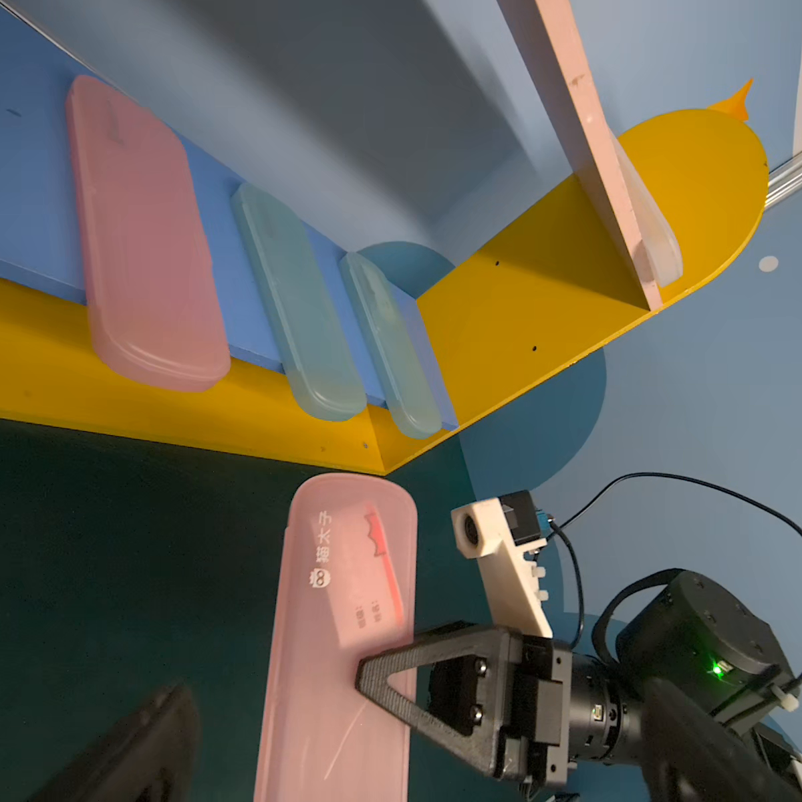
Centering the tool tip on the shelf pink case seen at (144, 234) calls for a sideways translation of 16.6 cm left.
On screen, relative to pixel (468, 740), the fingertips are higher.
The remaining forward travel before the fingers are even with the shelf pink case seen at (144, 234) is 23.1 cm.
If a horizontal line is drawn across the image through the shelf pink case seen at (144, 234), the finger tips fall below it.
